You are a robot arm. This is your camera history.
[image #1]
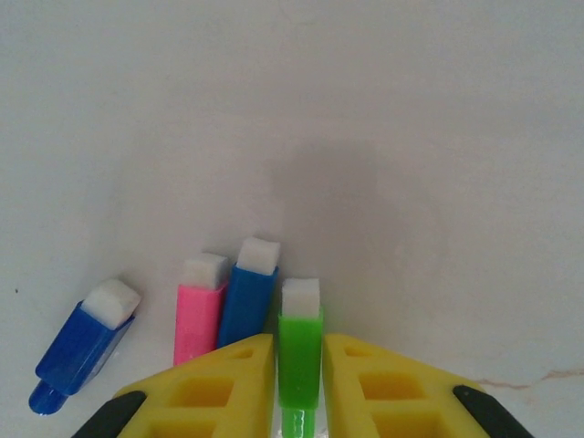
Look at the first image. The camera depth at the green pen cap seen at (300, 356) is nine centimetres.
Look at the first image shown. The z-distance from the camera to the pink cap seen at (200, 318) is nine centimetres.
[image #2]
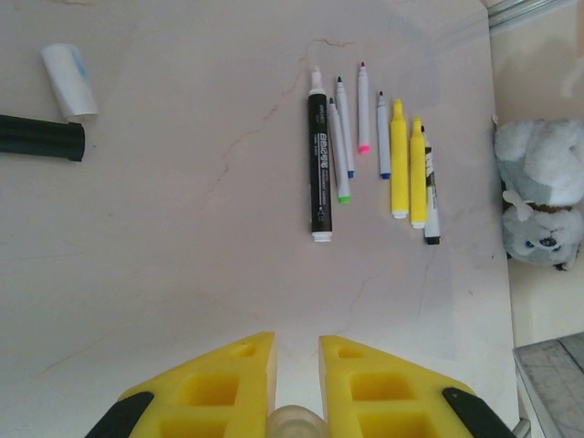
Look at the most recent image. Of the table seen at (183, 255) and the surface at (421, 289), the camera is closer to the table seen at (183, 255).
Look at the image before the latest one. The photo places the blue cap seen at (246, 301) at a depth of nine centimetres.
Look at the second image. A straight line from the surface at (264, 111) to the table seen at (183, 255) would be twelve centimetres long.
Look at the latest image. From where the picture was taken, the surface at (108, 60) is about eighteen centimetres away.
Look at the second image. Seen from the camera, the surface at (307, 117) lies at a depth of twenty-eight centimetres.
